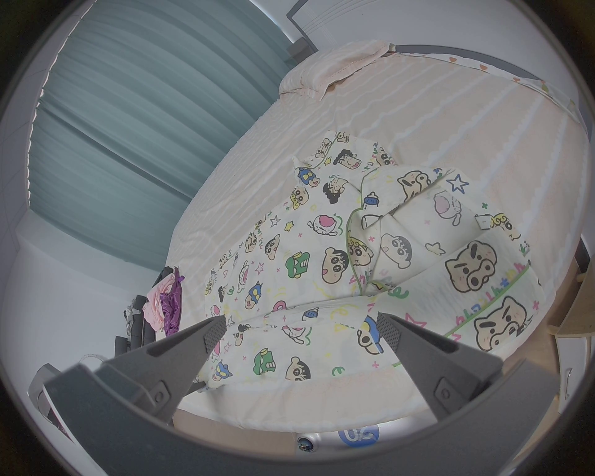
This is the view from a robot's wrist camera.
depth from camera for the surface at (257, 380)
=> 0.211 m
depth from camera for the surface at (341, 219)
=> 0.240 m
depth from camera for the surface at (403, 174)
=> 0.172 m
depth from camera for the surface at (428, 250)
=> 0.142 m
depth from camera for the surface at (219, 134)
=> 1.199 m
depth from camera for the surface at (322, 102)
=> 0.451 m
